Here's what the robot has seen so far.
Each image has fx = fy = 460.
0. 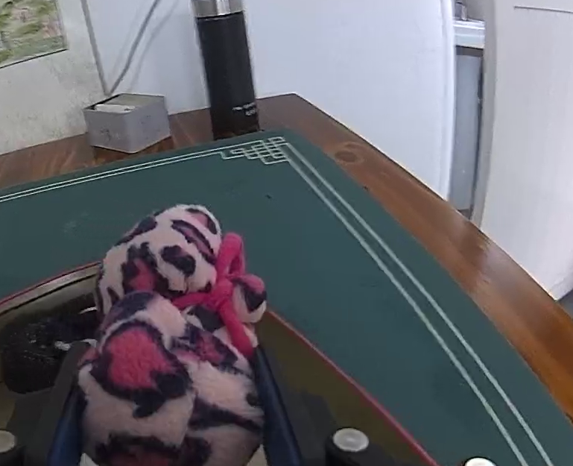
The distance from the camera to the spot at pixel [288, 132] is 60 cm.
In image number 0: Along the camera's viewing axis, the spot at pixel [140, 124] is 58 cm out.
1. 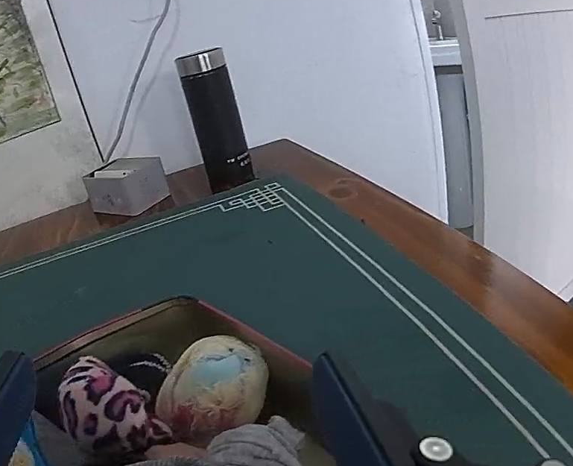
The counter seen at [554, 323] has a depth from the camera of 29 cm.
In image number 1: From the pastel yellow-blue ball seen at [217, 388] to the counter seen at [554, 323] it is 24 cm.
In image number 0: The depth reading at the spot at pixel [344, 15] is 74 cm.
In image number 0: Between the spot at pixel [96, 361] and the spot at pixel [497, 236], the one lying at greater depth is the spot at pixel [497, 236].
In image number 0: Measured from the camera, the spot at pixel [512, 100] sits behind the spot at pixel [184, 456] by 73 cm.
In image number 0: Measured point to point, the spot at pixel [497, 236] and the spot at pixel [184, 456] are 104 cm apart.
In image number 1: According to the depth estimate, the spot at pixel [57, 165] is 69 cm from the camera.
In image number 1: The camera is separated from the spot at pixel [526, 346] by 28 cm.
